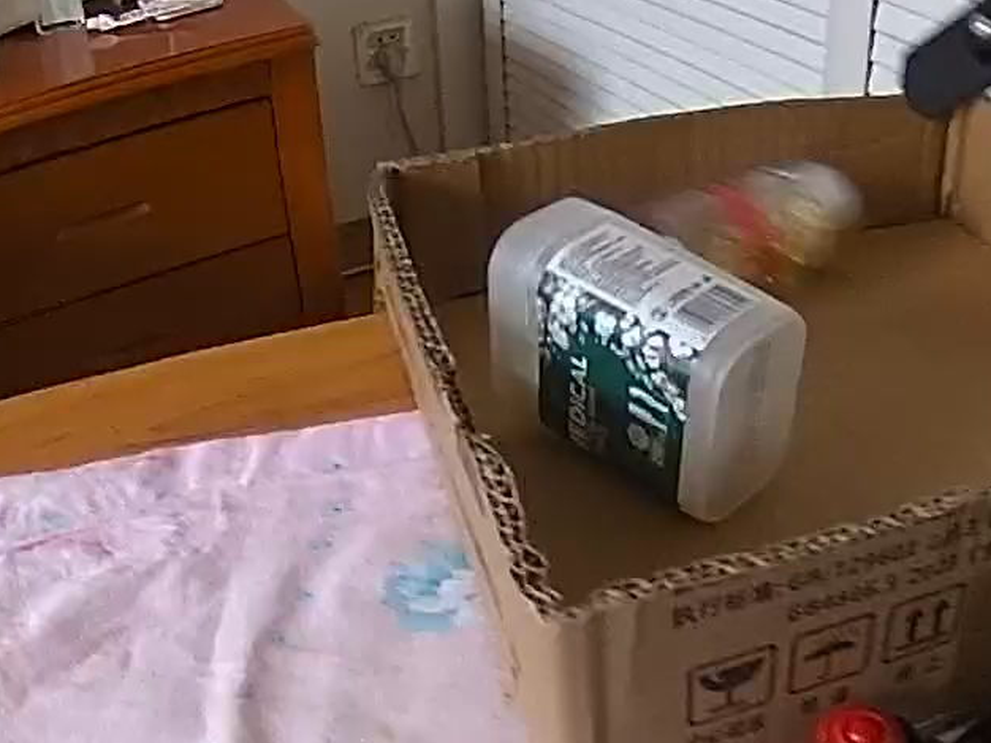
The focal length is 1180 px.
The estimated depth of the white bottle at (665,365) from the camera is 29.9 centimeters.
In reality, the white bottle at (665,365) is 6.3 centimeters wide.
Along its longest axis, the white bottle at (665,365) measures 9.6 centimeters.
